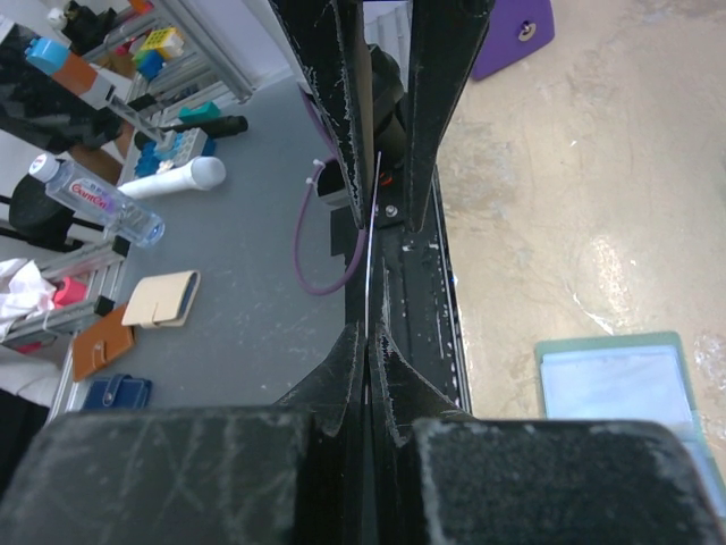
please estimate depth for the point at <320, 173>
Its depth is about 58.4 centimeters.
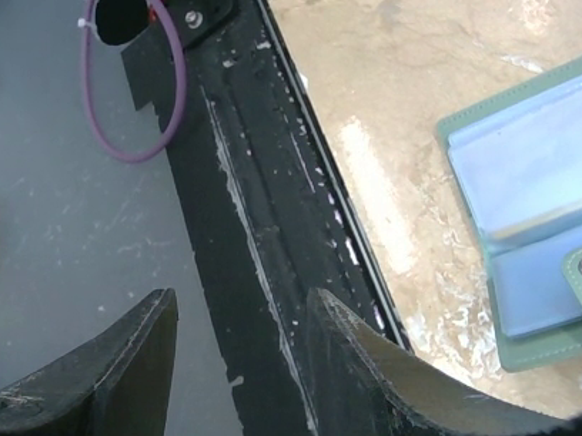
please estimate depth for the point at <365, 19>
Its depth is about 37.1 centimeters.
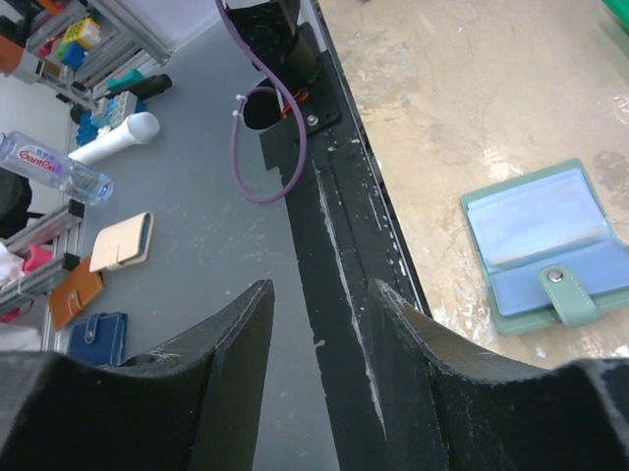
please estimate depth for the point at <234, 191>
Its depth is about 51.7 centimeters.
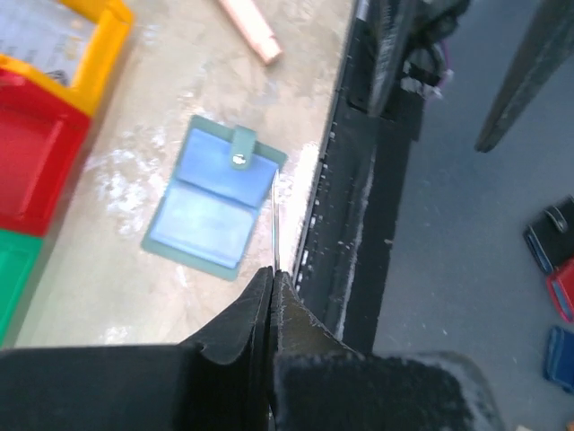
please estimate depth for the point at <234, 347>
Its depth is about 7.1 centimeters.
